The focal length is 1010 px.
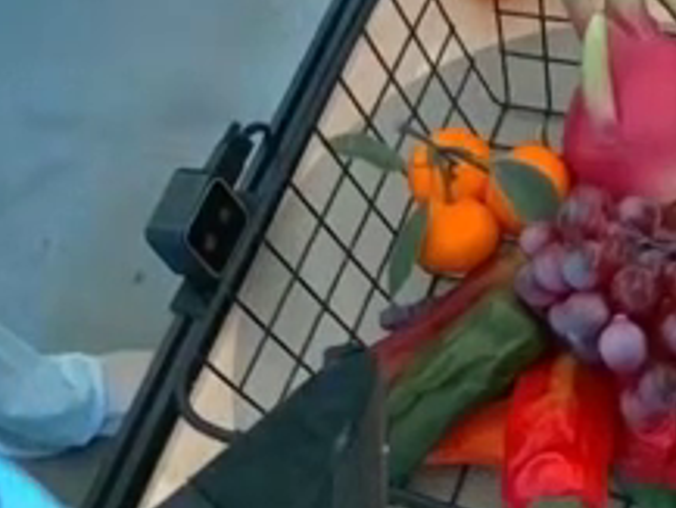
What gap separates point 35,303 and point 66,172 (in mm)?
253

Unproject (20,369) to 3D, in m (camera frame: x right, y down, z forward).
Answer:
(-0.414, 0.151, 1.381)

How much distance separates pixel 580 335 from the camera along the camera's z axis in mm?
383

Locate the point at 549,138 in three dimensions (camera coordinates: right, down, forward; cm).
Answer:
(11.9, -6.4, 55.3)

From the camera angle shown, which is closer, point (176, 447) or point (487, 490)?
point (487, 490)

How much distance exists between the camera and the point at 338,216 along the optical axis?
0.570m

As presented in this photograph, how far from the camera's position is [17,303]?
5.497 ft

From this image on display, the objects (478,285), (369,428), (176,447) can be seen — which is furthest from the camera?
(176,447)

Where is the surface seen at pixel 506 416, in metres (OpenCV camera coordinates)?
(0.070, 0.066, 0.411)

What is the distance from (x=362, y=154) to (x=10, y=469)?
1.041m

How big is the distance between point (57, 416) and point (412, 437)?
1.080 metres

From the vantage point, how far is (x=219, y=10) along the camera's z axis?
1896 millimetres

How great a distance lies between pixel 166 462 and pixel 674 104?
0.306 m

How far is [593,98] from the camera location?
43.8cm

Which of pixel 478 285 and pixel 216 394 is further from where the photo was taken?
pixel 216 394

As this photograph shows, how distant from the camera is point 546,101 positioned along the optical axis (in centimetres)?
56.5

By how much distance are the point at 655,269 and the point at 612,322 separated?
0.028 m

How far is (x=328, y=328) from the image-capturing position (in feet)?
1.750

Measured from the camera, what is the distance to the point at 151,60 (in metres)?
1.879

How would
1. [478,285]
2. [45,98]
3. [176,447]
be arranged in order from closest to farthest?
[478,285] → [176,447] → [45,98]

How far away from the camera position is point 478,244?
455 mm

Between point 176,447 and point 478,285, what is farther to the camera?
point 176,447

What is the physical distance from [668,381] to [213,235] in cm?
26.5
